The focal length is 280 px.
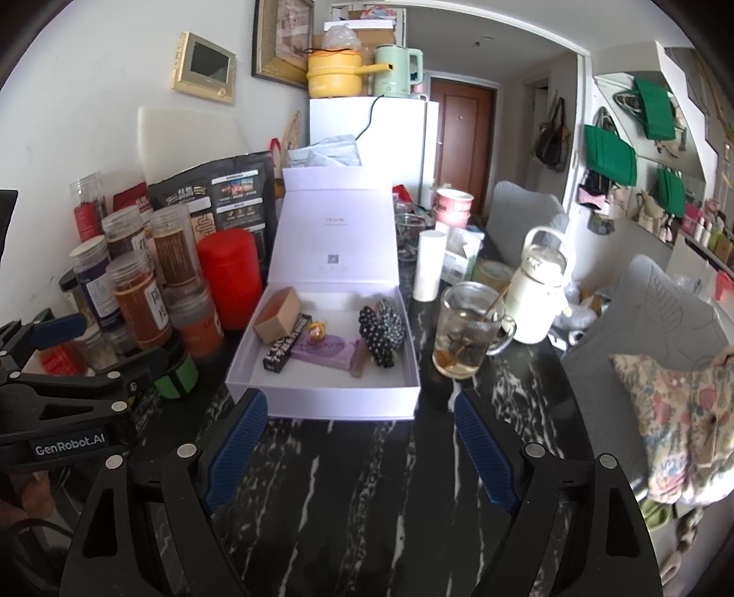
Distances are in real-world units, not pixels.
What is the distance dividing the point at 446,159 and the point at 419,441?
12.901 ft

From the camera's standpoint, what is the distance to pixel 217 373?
37.1cm

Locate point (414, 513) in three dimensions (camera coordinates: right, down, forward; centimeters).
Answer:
(5.4, 20.1, 22.8)

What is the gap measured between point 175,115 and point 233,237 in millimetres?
345

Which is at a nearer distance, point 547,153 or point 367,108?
point 367,108

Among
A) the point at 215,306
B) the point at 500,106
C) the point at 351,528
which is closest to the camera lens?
the point at 351,528

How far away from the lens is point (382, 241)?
0.495m

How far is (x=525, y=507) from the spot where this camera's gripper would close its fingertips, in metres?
0.090

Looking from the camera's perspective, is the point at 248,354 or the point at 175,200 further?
the point at 175,200

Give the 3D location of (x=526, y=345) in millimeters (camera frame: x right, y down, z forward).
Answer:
(290, 56, 432)

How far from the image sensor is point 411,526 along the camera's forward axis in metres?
0.216

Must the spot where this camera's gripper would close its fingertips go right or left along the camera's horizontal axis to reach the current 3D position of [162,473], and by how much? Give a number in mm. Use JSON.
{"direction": "left", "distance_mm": 61}

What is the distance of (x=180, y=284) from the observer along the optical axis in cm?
32.6

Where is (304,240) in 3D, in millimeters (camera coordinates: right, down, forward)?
(-102, -132, 494)

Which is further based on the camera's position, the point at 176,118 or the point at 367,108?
the point at 367,108

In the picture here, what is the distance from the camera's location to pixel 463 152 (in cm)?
323.4

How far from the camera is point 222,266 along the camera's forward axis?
1.231 ft

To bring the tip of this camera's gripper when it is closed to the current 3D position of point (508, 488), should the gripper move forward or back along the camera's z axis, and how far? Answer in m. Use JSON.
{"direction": "back", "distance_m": 0.066}

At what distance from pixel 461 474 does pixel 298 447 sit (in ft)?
0.609

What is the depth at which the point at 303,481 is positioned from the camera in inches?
10.04

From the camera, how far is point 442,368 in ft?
1.243

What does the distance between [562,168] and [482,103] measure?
7.075ft

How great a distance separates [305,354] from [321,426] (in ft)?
0.360

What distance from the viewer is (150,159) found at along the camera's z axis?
0.358 m

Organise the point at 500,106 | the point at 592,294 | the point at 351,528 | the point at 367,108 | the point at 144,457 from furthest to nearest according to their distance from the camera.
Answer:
the point at 500,106 > the point at 592,294 > the point at 367,108 > the point at 144,457 > the point at 351,528

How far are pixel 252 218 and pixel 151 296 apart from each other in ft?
0.841

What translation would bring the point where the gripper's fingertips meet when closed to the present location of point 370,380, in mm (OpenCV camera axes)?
(12, 53, 241)
